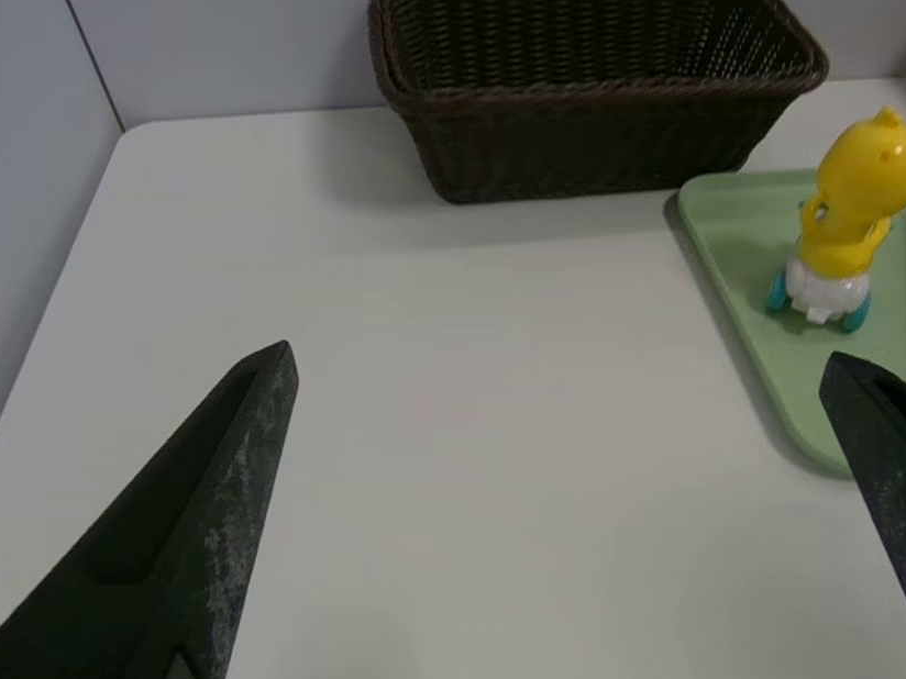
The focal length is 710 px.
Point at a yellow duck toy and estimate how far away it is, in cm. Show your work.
Location: (872, 164)
Edge pixels: (810, 321), (894, 111)
Apparent size = sqrt((894 - 810)^2 + (321 - 111)^2) = 226 px
Real size: about 11.8 cm
Distance from the camera = focal length * real size / apparent size = 710 * 11.8 / 226 = 37.1 cm
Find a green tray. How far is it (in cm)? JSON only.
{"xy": [736, 206], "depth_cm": 51.4}
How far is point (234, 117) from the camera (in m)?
0.60
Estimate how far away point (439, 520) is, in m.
0.34
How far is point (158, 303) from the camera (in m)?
0.45
